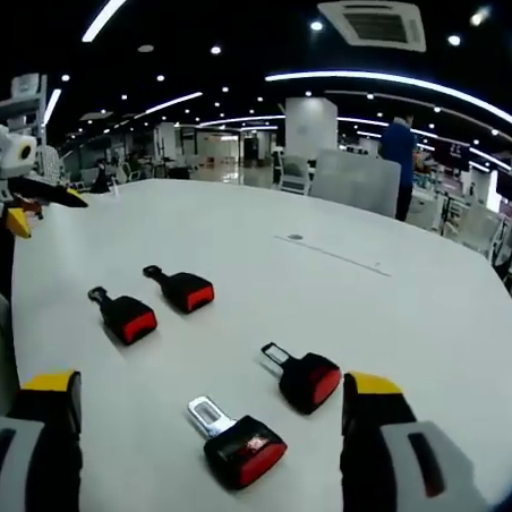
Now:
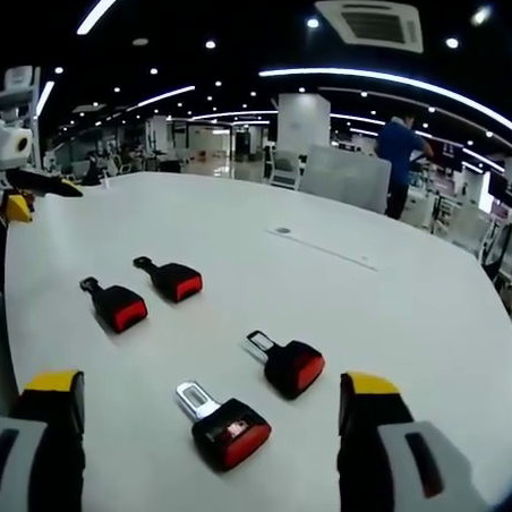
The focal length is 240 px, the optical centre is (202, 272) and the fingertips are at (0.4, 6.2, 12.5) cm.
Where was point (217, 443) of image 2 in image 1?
[231, 462]
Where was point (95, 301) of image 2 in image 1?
[103, 312]
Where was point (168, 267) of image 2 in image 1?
[178, 277]
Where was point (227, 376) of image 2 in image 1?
[239, 391]
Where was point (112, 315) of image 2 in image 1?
[121, 326]
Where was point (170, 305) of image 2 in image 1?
[181, 316]
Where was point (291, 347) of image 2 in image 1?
[307, 359]
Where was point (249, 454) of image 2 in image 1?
[263, 473]
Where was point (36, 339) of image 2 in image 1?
[42, 350]
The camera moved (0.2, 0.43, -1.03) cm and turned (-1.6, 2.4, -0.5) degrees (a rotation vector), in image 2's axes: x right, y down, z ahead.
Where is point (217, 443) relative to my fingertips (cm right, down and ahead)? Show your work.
In image 1: (231, 462)
Lens distortion: too large to triangulate
Depth ≈ 13.7 cm
Right of the camera ≈ 1.0 cm
Down from the camera ≈ 12.0 cm
Offset = (right, down, depth) - fingertips = (1.0, 12.0, 13.7) - (0.4, 6.2, 12.5) = (0.6, 5.8, 1.2) cm
If I closed now, would that point be between the fingertips? no
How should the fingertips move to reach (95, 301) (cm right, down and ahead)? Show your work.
In image 1: (103, 312)
Lens distortion: small
With the camera's turn undone = (103, 312) rotated by (1.6, -2.4, 0.5) degrees = (91, 305)
Parallax in x = 91 - 95 = -4 px, too small to triangulate
Depth ≈ 28.7 cm
Right of the camera ≈ -13.9 cm
Down from the camera ≈ 3.8 cm
Offset = (right, down, depth) - fingertips = (-13.9, 3.8, 28.7) - (0.4, 6.2, 12.5) = (-14.3, -2.4, 16.2) cm
If I closed now, would that point be between the fingertips? no
